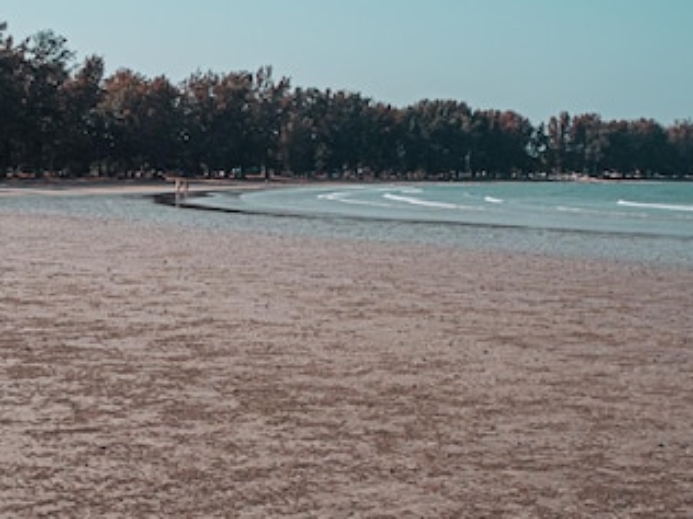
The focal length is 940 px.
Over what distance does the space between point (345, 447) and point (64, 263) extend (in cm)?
1360

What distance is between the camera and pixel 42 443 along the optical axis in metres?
6.31

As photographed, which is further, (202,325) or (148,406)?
(202,325)

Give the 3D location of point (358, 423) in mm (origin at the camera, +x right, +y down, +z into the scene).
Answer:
(84, 1239, 7145)

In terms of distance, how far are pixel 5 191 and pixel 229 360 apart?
238 ft

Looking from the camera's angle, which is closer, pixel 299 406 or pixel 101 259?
pixel 299 406

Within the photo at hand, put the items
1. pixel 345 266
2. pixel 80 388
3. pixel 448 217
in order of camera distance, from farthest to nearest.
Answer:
pixel 448 217
pixel 345 266
pixel 80 388

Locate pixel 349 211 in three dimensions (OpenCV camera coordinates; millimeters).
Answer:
(147, -2669, 51969)

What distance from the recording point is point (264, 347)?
10.3m

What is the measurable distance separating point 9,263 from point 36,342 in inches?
354

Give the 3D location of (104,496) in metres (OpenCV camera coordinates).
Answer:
(-1.38, 1.34, 5.29)

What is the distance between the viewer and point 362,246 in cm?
2584

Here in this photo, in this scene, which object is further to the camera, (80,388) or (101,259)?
(101,259)

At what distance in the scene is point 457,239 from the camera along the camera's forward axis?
1158 inches

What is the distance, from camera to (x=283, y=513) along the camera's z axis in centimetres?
512

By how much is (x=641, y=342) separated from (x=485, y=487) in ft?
19.9

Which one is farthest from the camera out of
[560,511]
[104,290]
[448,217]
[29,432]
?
[448,217]

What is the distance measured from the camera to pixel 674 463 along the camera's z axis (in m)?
6.37

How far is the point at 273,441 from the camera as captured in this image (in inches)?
258

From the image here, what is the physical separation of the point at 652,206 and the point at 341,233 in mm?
45444

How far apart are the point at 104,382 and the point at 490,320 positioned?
6.00 meters

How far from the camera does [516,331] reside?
1179 cm

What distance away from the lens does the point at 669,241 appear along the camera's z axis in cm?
3031
